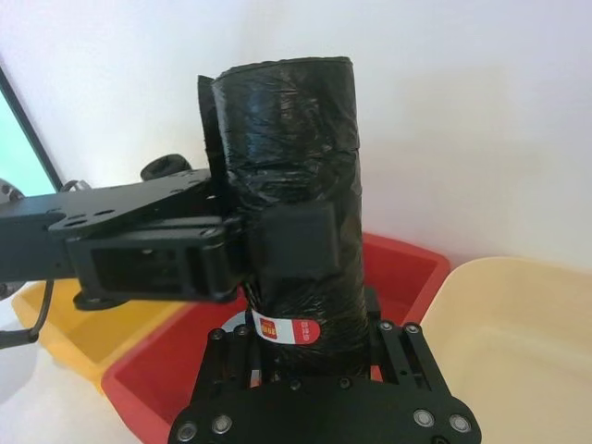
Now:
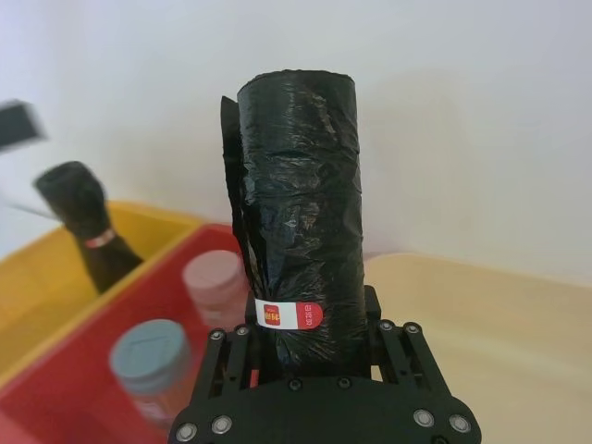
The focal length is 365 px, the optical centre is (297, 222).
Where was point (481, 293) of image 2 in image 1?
out of view
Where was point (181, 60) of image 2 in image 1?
[282, 57]
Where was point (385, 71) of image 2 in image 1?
[507, 64]
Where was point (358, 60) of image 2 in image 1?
[477, 53]
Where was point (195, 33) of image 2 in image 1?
[299, 30]
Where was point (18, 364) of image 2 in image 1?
[130, 341]
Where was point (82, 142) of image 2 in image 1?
[173, 137]
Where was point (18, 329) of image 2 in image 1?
[115, 310]
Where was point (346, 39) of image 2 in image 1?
[465, 31]
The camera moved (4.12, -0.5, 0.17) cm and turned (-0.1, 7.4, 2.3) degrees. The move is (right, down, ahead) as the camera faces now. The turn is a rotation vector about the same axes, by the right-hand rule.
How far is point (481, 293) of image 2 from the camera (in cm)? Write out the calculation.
Match in image 1: out of view, so can't triangulate
Depth by eye: about 29.4 cm
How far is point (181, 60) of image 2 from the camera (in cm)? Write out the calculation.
Match in image 1: (282, 57)
Lens distortion: small
With the camera's turn undone = (282, 57) rotated by (0.1, -7.4, -2.3) degrees = (227, 55)
Parallax in x = 227 - 181 = 46 px
Pixels from centre = 227 - 297 = -70 px
Depth = (focal length * move right - pixels from centre * move ahead) / parallax = (365 * 4.12 - (-70) * 0.17) / 46 = (1503.8 - (-11.9)) / 46 = 1515.7 / 46 = 33.0 cm
